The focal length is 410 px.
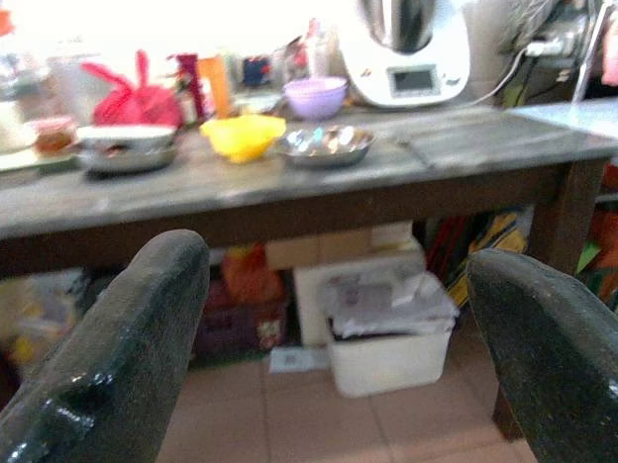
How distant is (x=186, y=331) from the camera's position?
0.09 metres

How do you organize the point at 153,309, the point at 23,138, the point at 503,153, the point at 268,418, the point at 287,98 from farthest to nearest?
the point at 268,418 > the point at 287,98 > the point at 23,138 > the point at 503,153 > the point at 153,309

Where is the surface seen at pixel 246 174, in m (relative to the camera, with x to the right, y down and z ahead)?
(-0.091, -0.084, 0.587)

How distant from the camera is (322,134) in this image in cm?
66.4

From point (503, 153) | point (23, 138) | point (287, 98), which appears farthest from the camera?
point (287, 98)

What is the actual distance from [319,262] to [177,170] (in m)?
0.58

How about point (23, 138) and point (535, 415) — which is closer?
point (535, 415)

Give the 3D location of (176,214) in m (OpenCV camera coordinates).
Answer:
(-0.171, -0.023, 0.520)

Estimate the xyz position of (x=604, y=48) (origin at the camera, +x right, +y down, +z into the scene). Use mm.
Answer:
(629, -389, 839)

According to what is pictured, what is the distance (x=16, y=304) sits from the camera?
94.7 cm

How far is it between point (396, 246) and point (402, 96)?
1.509 feet

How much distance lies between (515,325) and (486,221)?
110.6cm

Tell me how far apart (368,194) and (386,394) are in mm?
713

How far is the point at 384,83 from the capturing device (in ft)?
2.97

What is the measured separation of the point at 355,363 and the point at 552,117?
0.70 meters

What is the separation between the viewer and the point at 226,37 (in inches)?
41.68

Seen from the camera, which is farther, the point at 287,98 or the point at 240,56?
the point at 240,56

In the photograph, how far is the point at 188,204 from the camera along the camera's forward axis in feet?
1.68

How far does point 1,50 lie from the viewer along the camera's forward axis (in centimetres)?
82.5

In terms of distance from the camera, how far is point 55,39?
94.5 cm

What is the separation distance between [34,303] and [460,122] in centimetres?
106.5

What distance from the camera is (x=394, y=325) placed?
3.123 ft

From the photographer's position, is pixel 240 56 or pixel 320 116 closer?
pixel 320 116
